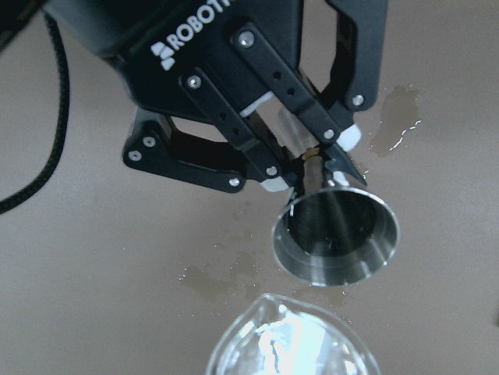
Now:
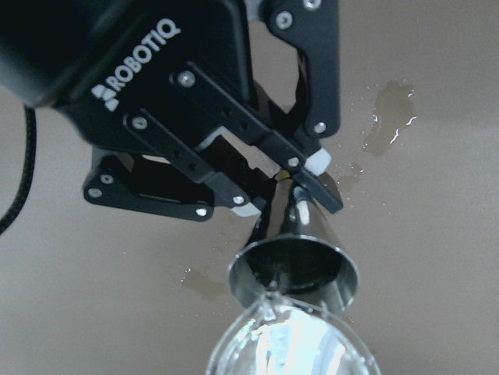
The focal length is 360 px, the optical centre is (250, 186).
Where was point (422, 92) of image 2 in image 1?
[428, 97]
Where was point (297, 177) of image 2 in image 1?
[328, 151]
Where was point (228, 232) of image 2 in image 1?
[232, 229]
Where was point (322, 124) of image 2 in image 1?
[360, 97]
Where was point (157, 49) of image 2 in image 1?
[221, 10]
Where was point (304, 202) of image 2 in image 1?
[339, 172]
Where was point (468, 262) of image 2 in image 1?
[466, 264]
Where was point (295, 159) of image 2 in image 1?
[331, 132]
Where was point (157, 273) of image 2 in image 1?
[156, 270]
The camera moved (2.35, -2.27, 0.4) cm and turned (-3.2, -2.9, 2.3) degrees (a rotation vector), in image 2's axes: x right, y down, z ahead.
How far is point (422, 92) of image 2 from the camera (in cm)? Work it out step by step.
Same point in image 1: (428, 97)
Lens distortion: small
With the camera's turn undone = (428, 97) rotated by (3.2, 2.9, -2.3) degrees = (450, 65)
Disparity in x = 450 - 422 = 28 px
Pixels from centre = 450 - 250 = 200 px
Depth = (focal length * move right - pixels from centre * move ahead) / disparity = (360 * 2.35 - 200 * 0.4) / 28 = (846 - 80) / 28 = 766 / 28 = 27.4 cm
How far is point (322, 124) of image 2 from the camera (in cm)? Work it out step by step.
Same point in image 1: (360, 97)
Lens distortion: small
With the camera's turn undone = (360, 97) rotated by (3.2, 2.9, -2.3) degrees = (378, 69)
Disparity in x = 378 - 322 = 56 px
Pixels from centre = 378 - 250 = 128 px
Depth = (focal length * move right - pixels from centre * move ahead) / disparity = (360 * 2.35 - 128 * 0.4) / 56 = (846 - 51.2) / 56 = 794.8 / 56 = 14.2 cm
